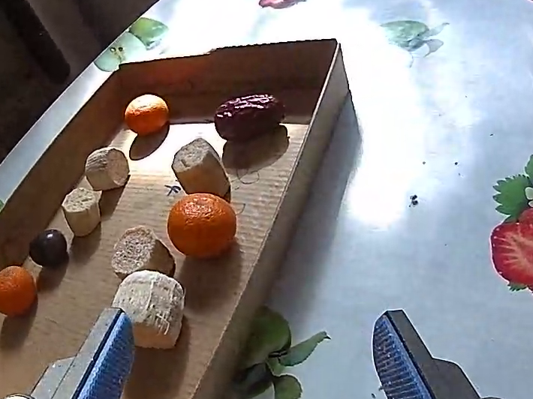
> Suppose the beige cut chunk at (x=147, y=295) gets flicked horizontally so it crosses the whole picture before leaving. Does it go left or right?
right
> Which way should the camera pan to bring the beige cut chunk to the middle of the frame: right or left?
left
